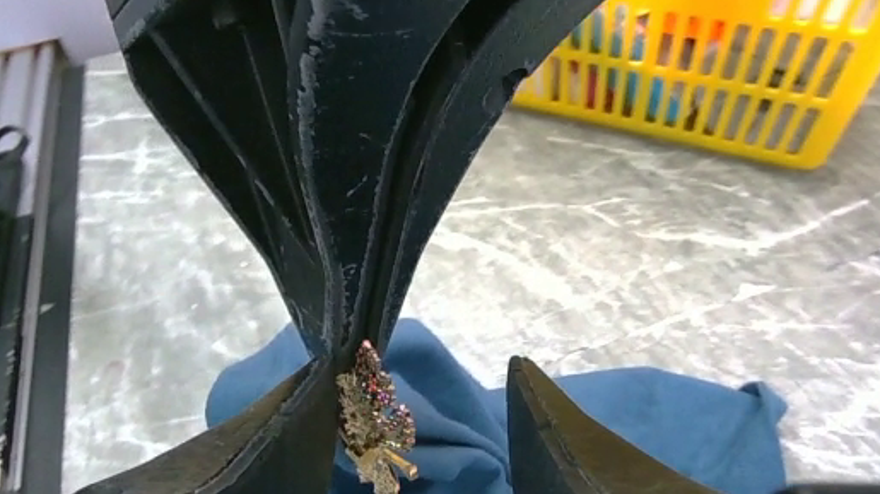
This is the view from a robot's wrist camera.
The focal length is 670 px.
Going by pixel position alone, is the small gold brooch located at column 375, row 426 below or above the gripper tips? The small gold brooch located at column 375, row 426 appears below the gripper tips in the picture.
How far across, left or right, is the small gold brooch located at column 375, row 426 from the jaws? Best guess: 0.9 cm to the left.
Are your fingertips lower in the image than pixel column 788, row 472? No.
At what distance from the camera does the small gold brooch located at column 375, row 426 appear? Looks like 14.5 cm.
